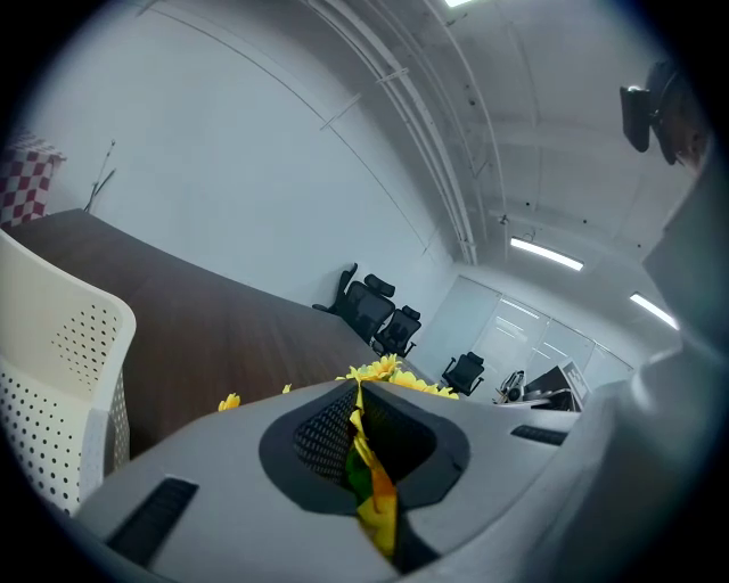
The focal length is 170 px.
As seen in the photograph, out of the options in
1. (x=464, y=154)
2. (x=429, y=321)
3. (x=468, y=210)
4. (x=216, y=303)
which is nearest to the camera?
(x=216, y=303)

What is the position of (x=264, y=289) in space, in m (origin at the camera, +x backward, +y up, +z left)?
(-1.554, 0.004, 0.977)

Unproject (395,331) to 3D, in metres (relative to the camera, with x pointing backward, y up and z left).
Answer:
(-2.597, -0.649, -0.492)

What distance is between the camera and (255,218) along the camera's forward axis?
1256 millimetres

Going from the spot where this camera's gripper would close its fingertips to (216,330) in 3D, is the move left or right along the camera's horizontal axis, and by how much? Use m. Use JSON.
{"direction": "left", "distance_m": 0.303}

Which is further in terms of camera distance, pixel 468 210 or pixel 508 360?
pixel 468 210

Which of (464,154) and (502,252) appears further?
(502,252)

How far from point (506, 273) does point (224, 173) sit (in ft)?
14.61

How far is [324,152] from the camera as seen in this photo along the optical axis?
1.32 meters

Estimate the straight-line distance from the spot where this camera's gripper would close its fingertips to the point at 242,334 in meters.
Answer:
0.35

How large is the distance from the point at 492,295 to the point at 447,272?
1065 mm

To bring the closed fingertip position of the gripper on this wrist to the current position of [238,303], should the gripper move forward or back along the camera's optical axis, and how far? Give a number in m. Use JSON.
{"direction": "forward", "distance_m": 0.307}

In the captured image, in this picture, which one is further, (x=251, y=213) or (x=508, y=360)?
(x=508, y=360)

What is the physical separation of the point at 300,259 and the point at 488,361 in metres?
3.48

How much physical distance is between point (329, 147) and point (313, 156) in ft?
0.62

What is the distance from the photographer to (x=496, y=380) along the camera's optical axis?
7.924 ft

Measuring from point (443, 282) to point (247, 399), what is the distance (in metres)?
3.89

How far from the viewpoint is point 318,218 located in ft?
5.18

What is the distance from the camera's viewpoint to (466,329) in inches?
120.03

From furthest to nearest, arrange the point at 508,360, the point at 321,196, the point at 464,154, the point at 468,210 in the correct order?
the point at 468,210 → the point at 508,360 → the point at 464,154 → the point at 321,196

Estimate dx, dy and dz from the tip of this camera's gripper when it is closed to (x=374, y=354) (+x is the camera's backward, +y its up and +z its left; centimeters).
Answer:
(-60.1, -22.5, -3.5)

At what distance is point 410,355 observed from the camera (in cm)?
349.3

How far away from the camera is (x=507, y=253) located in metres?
2.69

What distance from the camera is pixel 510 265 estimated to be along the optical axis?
2873 millimetres

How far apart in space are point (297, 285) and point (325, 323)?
3.887ft

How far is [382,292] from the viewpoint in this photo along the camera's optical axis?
5.549ft

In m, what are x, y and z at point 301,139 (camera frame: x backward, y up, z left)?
(-1.164, 1.320, 0.548)
